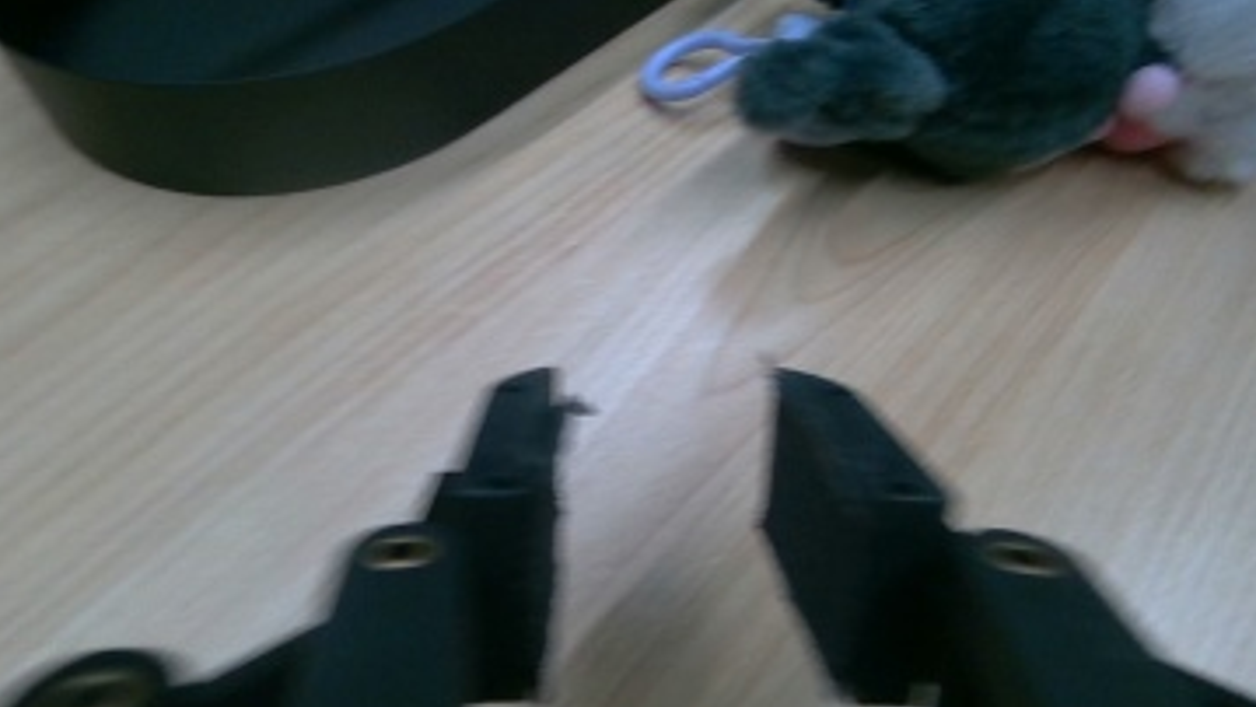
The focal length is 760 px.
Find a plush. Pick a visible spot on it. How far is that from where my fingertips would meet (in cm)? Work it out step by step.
Where the fingertips would meet: at (656, 439), depth ≈ 11.4 cm
Plush: at (970, 64), depth ≈ 14.9 cm
Forward = object depth - fingertip depth = 14.9 - 11.4 = 3.5 cm
Right of the fingertips ≈ 6.5 cm
Down from the fingertips ≈ -7.2 cm
Straight-line distance = sqrt(forward^2 + right^2 + down^2) = sqrt(3.5^2 + 6.5^2 + (-7.2)^2) = 10.3 cm
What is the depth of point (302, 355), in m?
0.156
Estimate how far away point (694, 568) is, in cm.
13.0
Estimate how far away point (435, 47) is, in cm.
17.3
